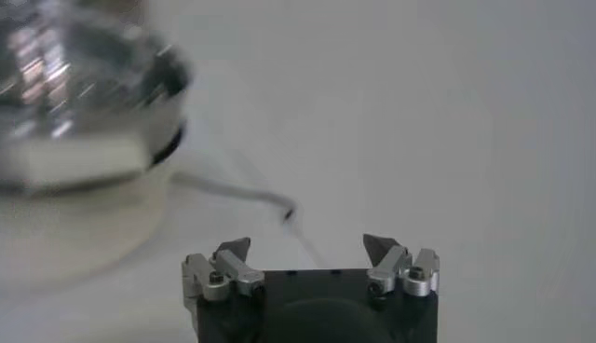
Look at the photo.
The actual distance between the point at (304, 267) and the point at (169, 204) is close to 9 inches.
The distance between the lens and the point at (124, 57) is 16 inches.
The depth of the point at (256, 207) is 22 inches.
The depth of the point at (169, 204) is 19 inches.
